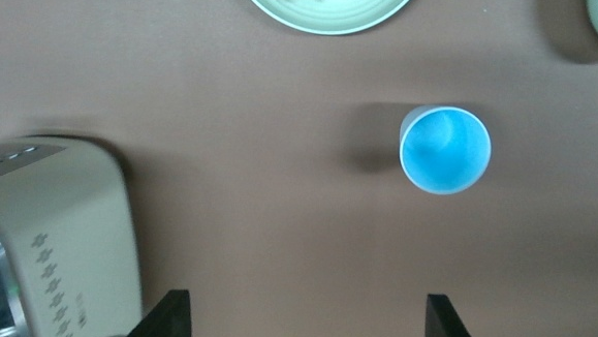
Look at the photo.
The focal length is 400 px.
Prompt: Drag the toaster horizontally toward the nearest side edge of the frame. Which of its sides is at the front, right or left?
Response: left

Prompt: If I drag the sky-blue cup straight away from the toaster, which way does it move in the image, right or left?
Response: right

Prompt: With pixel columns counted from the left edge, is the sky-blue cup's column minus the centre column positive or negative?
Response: positive

